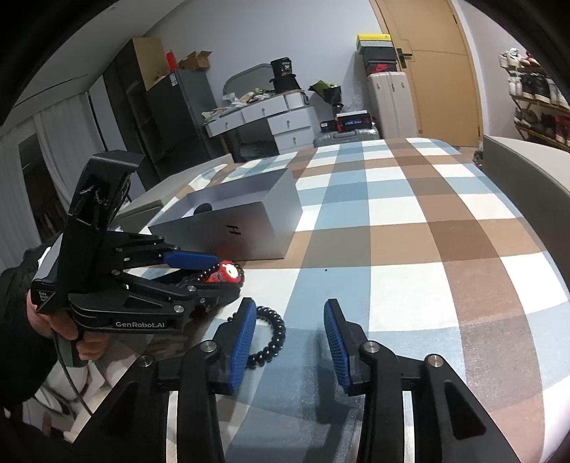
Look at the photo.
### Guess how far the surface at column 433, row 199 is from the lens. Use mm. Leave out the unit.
230

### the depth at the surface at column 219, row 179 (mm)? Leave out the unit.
616

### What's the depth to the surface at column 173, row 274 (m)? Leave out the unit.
0.223

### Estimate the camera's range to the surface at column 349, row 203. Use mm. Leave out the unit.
276

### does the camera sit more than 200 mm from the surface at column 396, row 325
no

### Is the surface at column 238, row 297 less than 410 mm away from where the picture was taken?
yes

